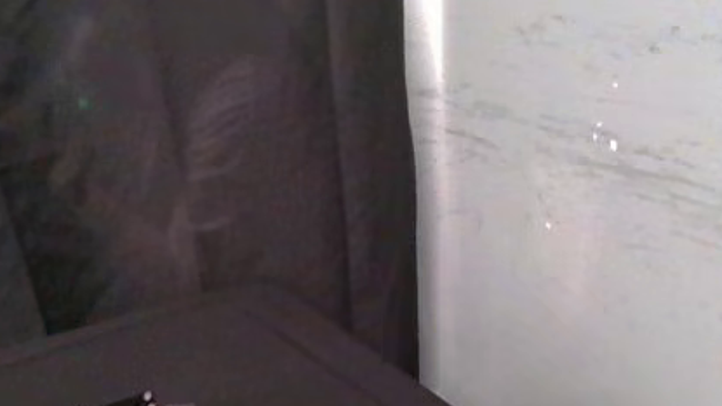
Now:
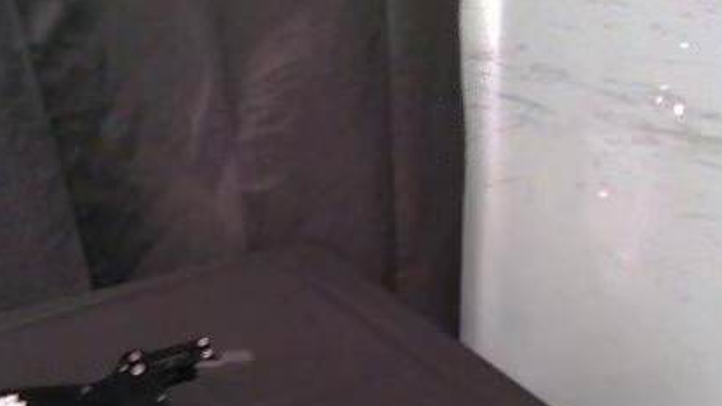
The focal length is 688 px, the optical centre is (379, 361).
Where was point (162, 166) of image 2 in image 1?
[113, 211]
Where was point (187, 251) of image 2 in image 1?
[141, 293]
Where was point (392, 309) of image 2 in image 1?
[345, 346]
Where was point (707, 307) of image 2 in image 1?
[650, 333]
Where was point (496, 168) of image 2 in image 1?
[447, 200]
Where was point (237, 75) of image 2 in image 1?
[185, 120]
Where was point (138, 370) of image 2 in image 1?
out of view
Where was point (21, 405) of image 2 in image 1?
out of view
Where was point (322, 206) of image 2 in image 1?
[276, 244]
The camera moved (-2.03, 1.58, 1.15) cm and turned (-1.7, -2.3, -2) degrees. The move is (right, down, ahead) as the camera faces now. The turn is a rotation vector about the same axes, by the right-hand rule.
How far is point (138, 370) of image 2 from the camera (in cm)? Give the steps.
Same point in image 1: out of view, so can't triangulate
Estimated depth ≈ 40.5 cm
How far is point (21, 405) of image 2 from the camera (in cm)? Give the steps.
Same point in image 1: out of view, so can't triangulate
Estimated depth ≈ 37.8 cm
